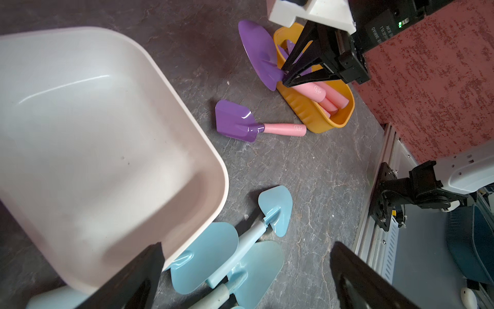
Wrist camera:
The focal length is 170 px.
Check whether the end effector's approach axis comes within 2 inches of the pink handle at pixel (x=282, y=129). No
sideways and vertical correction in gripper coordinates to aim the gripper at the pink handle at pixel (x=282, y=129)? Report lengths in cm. right: 7.6, down: 3.2
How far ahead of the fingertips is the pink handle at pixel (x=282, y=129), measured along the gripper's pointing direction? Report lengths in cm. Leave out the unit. 27.5
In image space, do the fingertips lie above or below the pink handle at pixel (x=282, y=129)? Below
